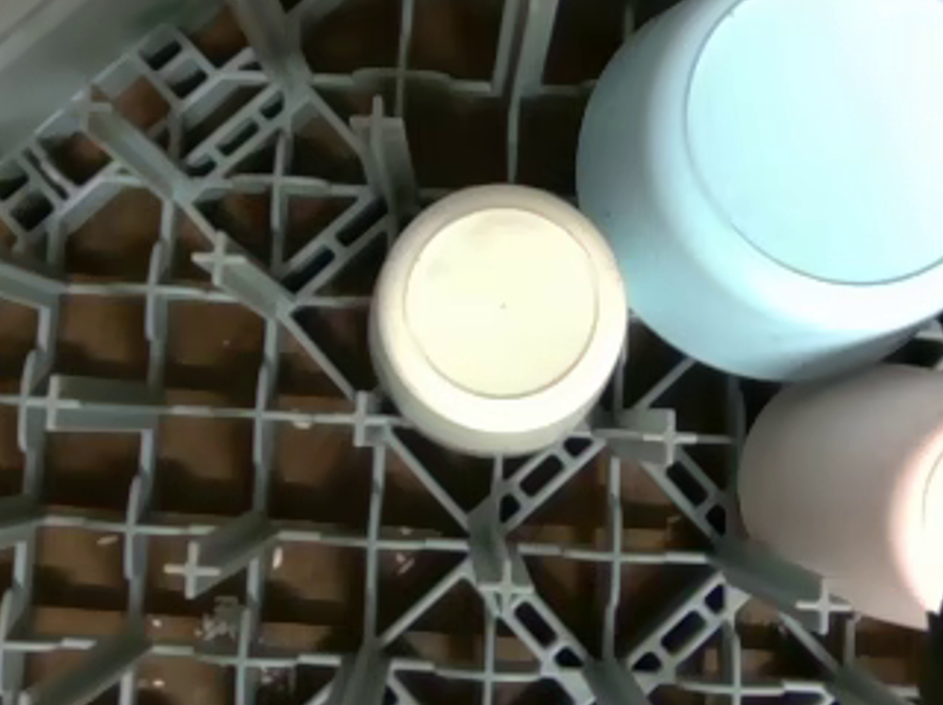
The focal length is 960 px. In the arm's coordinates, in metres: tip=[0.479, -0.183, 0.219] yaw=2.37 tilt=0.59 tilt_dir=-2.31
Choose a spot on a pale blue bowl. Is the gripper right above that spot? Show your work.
Pale blue bowl: at (806, 136)
Where the gripper would land: (456, 530)
Error right in the picture ≈ 0.086 m
Error up in the picture ≈ 0.100 m
Picture right, in the arm's axes = (cos(yaw), sin(yaw)) = (cos(2.37), sin(2.37)) = (-0.717, 0.697)
Picture up, in the arm's axes = (-sin(yaw), cos(yaw)) = (-0.697, -0.717)
Move = error right × picture right + error up × picture up = 0.086 × (-0.717, 0.697) + 0.100 × (-0.697, -0.717) = (-0.131, -0.012) m
Goal = tip + move = (0.479, -0.183) + (-0.131, -0.012) = (0.348, -0.195) m
Length of the move = √((-0.131)² + (-0.012)²) = 0.132 m
Lined up (within 0.02 m)? 0.132 ≥ 0.02, so no
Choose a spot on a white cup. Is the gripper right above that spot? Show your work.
White cup: at (923, 474)
Where the gripper would land: (456, 530)
Error right in the picture ≈ 0.110 m
Error up in the picture ≈ 0.019 m
Picture right, in the arm's axes = (cos(yaw), sin(yaw)) = (cos(2.37), sin(2.37)) = (-0.717, 0.697)
Picture up, in the arm's axes = (-sin(yaw), cos(yaw)) = (-0.697, -0.717)
Move = error right × picture right + error up × picture up = 0.110 × (-0.717, 0.697) + 0.019 × (-0.697, -0.717) = (-0.092, 0.063) m
Goal = tip + move = (0.479, -0.183) + (-0.092, 0.063) = (0.387, -0.120) m
Length of the move = √((-0.092)² + 0.063²) = 0.112 m
Lined up (within 0.02 m)? 0.112 ≥ 0.02, so no
